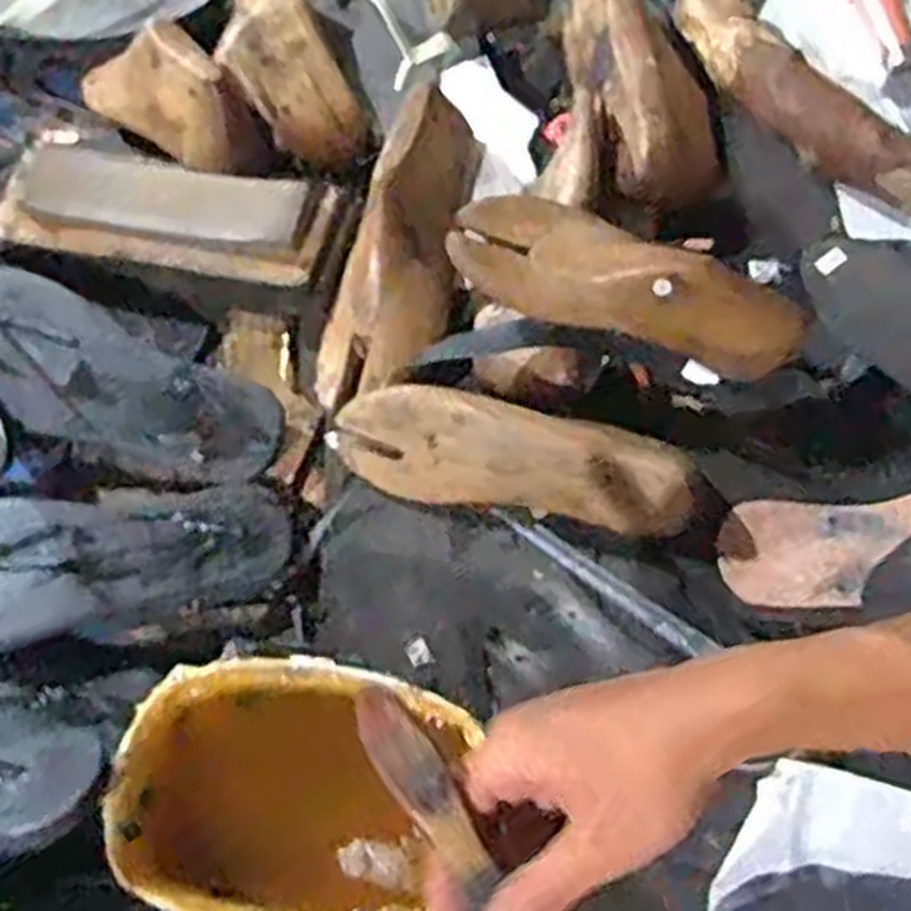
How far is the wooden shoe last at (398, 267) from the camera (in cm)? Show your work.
Endpoints: (431, 81), (330, 411)
Actual size ≈ 24.0 cm
Size in the image = sqrt((431 - 330)^2 + (411 - 81)^2) = 345 px
Focal length ≈ 1030 px
Distance = focal length * actual size / size in the image = 1030 * 24.0 / 345 = 71.7 cm
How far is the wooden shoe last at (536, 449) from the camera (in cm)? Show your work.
Endpoints: (328, 434), (698, 491)
Actual size ≈ 23.6 cm
Size in the image = sqrt((698 - 328)^2 + (491 - 434)^2) = 374 px
Distance = focal length * actual size / size in the image = 1030 * 23.6 / 374 = 65.0 cm
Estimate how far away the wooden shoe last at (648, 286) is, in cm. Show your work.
Endpoints: (448, 232), (803, 343)
Actual size ≈ 24.1 cm
Size in the image = sqrt((803 - 448)^2 + (343 - 232)^2) = 372 px
Distance = focal length * actual size / size in the image = 1030 * 24.1 / 372 = 66.7 cm
